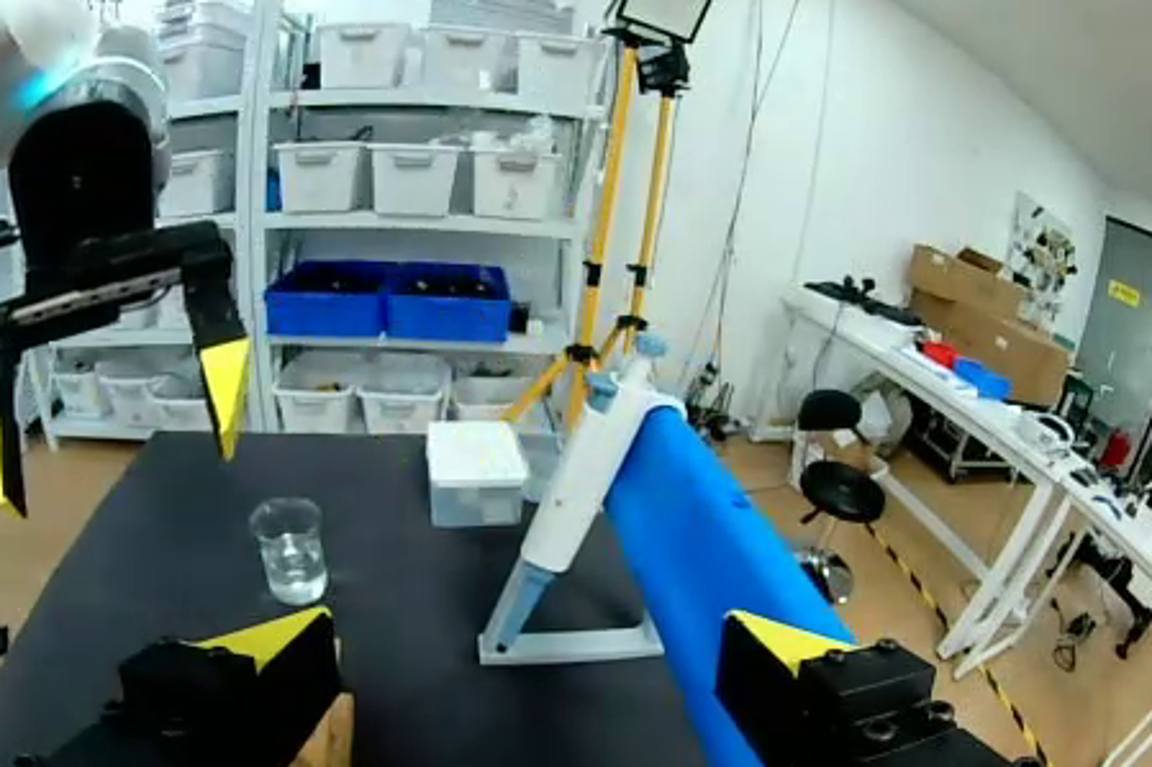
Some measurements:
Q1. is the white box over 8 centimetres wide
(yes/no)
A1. Yes.

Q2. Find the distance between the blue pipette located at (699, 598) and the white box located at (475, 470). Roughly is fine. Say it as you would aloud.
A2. Forty centimetres.

